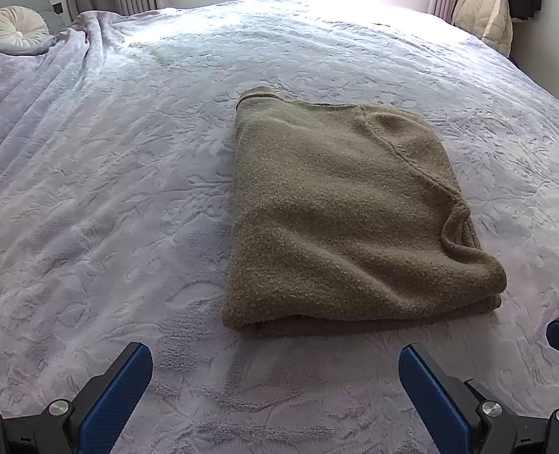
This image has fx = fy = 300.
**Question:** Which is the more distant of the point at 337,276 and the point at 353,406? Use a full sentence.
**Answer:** Checking the point at 337,276 against the point at 353,406, the farther from the camera turns out to be the point at 337,276.

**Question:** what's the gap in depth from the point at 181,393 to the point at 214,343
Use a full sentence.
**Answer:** The additional distance from the camera to the point at 214,343, beyond the point at 181,393, is 2.5 centimeters.

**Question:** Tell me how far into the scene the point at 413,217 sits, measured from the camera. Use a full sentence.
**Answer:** The point at 413,217 appears at a camera distance of 22.7 centimeters.

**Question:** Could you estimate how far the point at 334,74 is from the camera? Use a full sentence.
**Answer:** In this image, the depth of the point at 334,74 is roughly 44.3 centimeters.

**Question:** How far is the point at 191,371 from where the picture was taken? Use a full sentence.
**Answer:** The distance between the camera and the point at 191,371 comes out to 16.6 centimeters.

